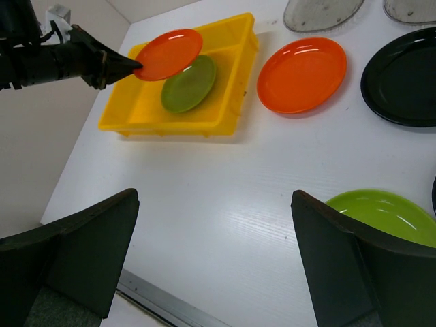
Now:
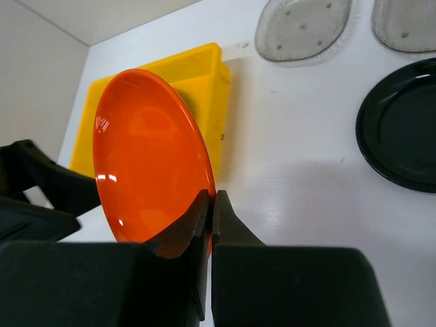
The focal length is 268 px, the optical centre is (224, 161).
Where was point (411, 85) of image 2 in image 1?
[411, 47]
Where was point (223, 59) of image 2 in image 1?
[254, 30]
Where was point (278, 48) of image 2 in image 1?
[303, 24]
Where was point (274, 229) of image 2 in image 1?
[283, 164]
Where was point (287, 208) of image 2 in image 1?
[296, 146]
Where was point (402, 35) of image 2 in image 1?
[408, 14]
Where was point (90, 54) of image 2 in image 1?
[131, 30]
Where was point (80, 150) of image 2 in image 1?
[114, 101]
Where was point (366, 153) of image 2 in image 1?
[368, 99]
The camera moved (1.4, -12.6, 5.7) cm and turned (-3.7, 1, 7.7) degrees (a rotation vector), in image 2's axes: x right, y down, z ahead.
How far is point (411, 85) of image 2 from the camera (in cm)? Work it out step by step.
Same point in image 1: (411, 47)
Lens distortion: small
Without the rotation = (411, 47) rotated by (3.7, -1, -7.7) degrees = (392, 3)
Parallax in y = 3 - 85 = -82 px
Pixels from centre = 3 - 161 = -158 px
Depth = (focal length * move down - pixels from centre * move ahead) / parallax = (268 * (-12.6) - (-158) * 5.7) / (-82) = (-3376.8 - (-900.6)) / (-82) = -2476.2 / (-82) = 30.2 cm
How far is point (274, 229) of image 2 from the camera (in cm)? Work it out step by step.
Same point in image 1: (283, 164)
Lens distortion: small
Without the rotation = (283, 164) rotated by (3.7, -1, -7.7) degrees = (277, 139)
Parallax in y = 139 - 229 = -90 px
Pixels from centre = 139 - 161 = -22 px
Depth = (focal length * move down - pixels from centre * move ahead) / parallax = (268 * (-12.6) - (-22) * 5.7) / (-90) = (-3376.8 - (-125.4)) / (-90) = -3251.4 / (-90) = 36.1 cm
